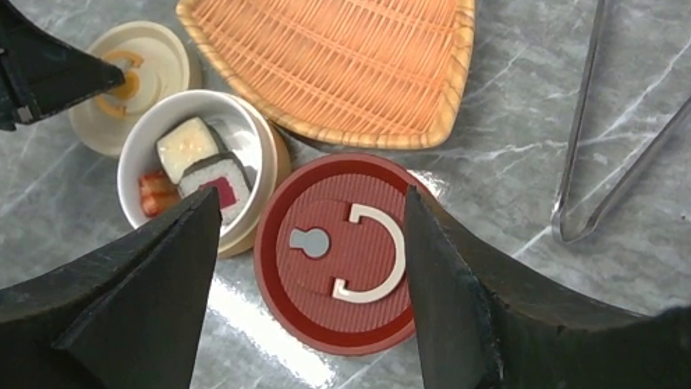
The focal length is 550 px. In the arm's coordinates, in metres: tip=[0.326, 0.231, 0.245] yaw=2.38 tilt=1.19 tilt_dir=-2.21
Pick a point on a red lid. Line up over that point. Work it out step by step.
Red lid: pixel (332, 227)
Going straight down, the gripper lands at: (425, 261)
Offset right in the image ≈ -0.045 m
Offset up in the image ≈ 0.015 m
Image right, in the arm's axes = (cos(yaw), sin(yaw)) = (cos(2.38), sin(2.38)) = (-0.724, 0.690)
Image up, in the arm's axes = (-sin(yaw), cos(yaw)) = (-0.690, -0.724)
Move = offset right × image right + offset up × image up = -0.045 × (-0.724, 0.690) + 0.015 × (-0.690, -0.724) = (0.022, -0.042) m
Target = tip + move = (0.326, 0.231) + (0.022, -0.042) = (0.348, 0.189) m
Length of the move = √(0.022² + (-0.042)²) = 0.047 m
Lined up before moving (within 0.02 m)? 0.047 ≥ 0.02, so no
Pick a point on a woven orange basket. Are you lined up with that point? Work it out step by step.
Woven orange basket: pixel (337, 21)
Going straight down, the gripper lands at: (425, 261)
Offset right in the image ≈ -0.057 m
Offset up in the image ≈ 0.179 m
Image right, in the arm's axes = (cos(yaw), sin(yaw)) = (cos(2.38), sin(2.38)) = (-0.724, 0.690)
Image up, in the arm's axes = (-sin(yaw), cos(yaw)) = (-0.690, -0.724)
Move = offset right × image right + offset up × image up = -0.057 × (-0.724, 0.690) + 0.179 × (-0.690, -0.724) = (-0.082, -0.169) m
Target = tip + move = (0.326, 0.231) + (-0.082, -0.169) = (0.244, 0.062) m
Length of the move = √((-0.082)² + (-0.169)²) = 0.188 m
Lined up (within 0.02 m)? 0.188 ≥ 0.02, so no
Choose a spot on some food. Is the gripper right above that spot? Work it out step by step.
Food: pixel (158, 191)
Going straight down, the gripper lands at: (425, 261)
Offset right in the image ≈ -0.179 m
Offset up in the image ≈ 0.047 m
Image right, in the arm's axes = (cos(yaw), sin(yaw)) = (cos(2.38), sin(2.38)) = (-0.724, 0.690)
Image up, in the arm's axes = (-sin(yaw), cos(yaw)) = (-0.690, -0.724)
Move = offset right × image right + offset up × image up = -0.179 × (-0.724, 0.690) + 0.047 × (-0.690, -0.724) = (0.097, -0.158) m
Target = tip + move = (0.326, 0.231) + (0.097, -0.158) = (0.423, 0.073) m
Length of the move = √(0.097² + (-0.158)²) = 0.185 m
Lined up (within 0.02 m)? 0.185 ≥ 0.02, so no
